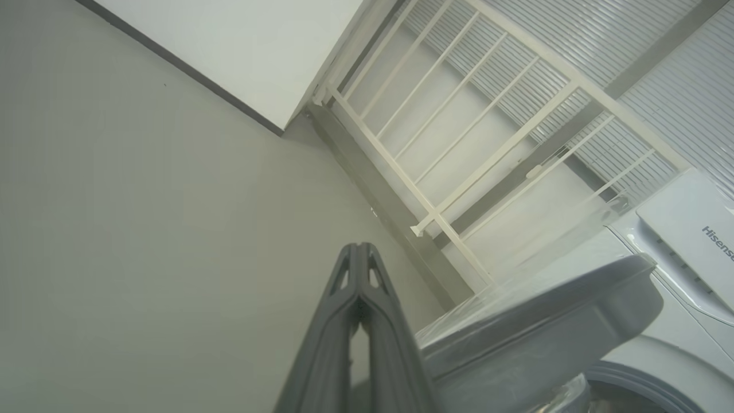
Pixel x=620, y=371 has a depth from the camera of 0.396 m.
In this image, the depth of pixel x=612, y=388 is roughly 0.409 m.
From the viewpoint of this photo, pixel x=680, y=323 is 0.363 m away.
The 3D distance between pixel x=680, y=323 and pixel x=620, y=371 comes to 0.107 m.
